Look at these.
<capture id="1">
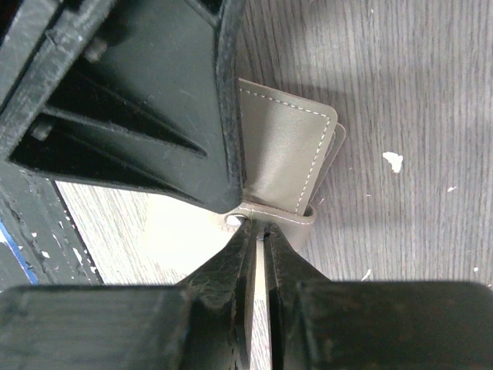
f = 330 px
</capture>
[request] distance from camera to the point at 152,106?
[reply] 3.7 inches
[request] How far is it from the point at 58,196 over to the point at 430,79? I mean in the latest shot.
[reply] 8.3 inches
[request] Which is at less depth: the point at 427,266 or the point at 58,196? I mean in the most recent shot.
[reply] the point at 427,266
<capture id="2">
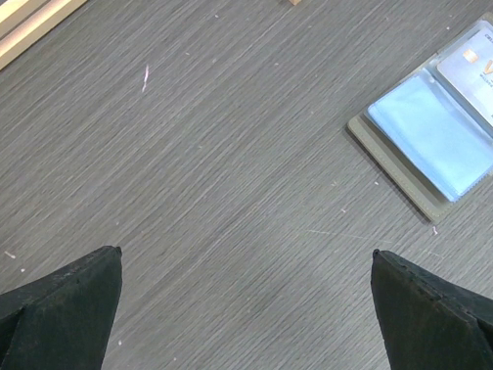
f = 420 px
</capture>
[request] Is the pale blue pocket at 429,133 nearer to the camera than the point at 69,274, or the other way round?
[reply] the point at 69,274
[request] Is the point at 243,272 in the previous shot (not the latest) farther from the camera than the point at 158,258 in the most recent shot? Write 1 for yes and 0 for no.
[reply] 0
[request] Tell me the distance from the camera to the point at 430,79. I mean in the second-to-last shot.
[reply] 4.8 inches
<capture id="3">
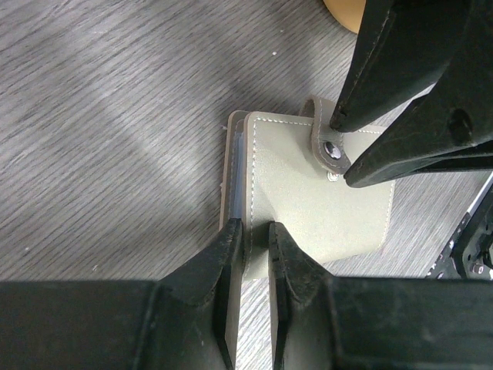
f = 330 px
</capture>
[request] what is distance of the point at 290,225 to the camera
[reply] 6.0 inches
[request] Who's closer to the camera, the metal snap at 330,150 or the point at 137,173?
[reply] the point at 137,173
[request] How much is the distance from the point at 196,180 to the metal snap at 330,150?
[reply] 2.5 inches
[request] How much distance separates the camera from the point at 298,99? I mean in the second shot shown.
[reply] 14.1 inches
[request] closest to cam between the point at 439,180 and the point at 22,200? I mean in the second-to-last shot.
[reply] the point at 439,180
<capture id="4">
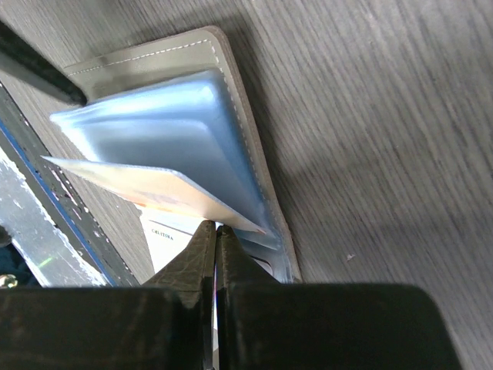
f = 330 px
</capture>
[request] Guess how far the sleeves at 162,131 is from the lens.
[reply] 4.7 inches
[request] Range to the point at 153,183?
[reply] 4.7 inches
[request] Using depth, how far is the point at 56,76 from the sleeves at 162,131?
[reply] 1.7 inches
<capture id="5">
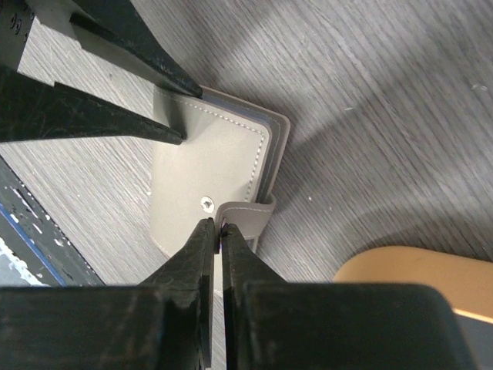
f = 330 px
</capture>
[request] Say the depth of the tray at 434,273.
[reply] 5.6 inches
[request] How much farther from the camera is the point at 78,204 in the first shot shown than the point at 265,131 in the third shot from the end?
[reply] 2.9 inches
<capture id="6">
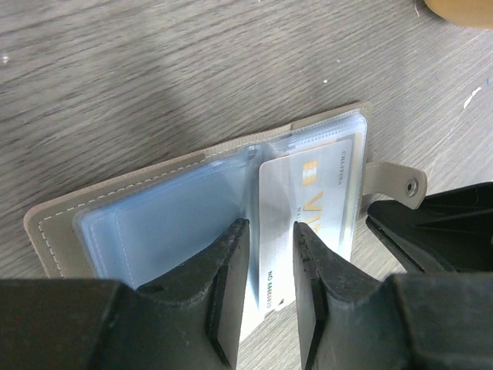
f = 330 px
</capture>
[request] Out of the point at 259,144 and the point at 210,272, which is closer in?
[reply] the point at 210,272
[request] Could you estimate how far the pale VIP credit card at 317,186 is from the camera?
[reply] 6.6 inches
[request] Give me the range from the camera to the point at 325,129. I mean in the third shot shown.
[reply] 6.0 inches
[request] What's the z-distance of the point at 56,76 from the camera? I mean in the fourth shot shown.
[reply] 4.5 inches
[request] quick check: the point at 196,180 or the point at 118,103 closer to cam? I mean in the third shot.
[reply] the point at 118,103
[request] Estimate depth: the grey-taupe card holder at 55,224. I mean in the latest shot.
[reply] 4.2 inches
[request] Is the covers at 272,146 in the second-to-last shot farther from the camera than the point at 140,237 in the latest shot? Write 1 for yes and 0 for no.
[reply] 1
